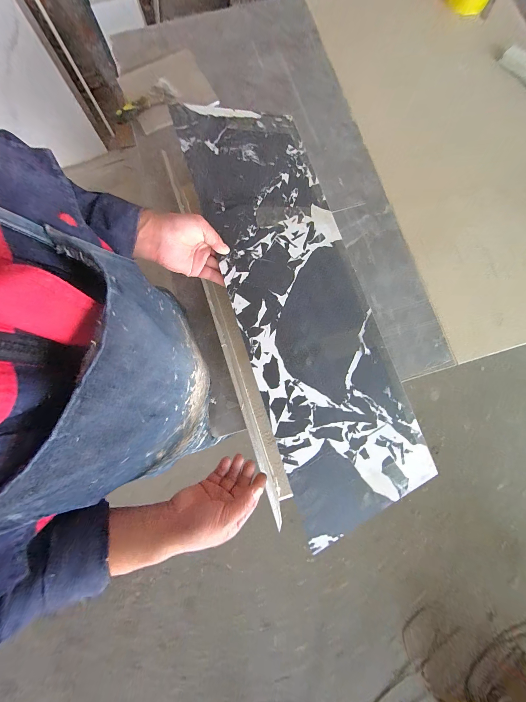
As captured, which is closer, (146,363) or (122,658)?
(146,363)

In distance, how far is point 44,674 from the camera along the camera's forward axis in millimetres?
1237

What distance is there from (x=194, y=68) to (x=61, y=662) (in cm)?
259.1

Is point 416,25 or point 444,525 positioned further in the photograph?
point 444,525

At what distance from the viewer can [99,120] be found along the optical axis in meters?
1.595

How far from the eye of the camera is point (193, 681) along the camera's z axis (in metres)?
1.223

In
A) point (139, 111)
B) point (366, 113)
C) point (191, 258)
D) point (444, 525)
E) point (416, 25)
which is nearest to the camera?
point (191, 258)

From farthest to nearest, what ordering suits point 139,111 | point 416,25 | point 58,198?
point 416,25 → point 139,111 → point 58,198

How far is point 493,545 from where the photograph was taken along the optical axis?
1077 millimetres

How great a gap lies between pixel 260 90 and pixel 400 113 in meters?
0.700

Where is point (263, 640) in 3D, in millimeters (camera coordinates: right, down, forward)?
(1, 1431, 1210)

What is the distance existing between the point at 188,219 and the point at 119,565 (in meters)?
0.450

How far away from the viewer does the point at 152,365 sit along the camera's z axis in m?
0.242

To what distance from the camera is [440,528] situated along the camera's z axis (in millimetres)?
1199

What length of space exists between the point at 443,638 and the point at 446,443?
2.873 feet

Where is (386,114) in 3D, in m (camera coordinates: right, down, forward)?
(0.532, -1.017, 1.053)

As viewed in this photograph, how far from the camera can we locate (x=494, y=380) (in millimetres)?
1230

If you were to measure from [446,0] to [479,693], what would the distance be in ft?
8.687

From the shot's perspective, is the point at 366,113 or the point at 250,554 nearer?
the point at 366,113

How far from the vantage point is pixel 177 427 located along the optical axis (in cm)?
34.3

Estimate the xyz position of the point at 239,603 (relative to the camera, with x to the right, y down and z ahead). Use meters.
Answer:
(-0.118, 1.289, 1.249)

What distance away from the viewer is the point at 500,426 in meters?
1.212

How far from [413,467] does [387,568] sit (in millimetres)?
1200
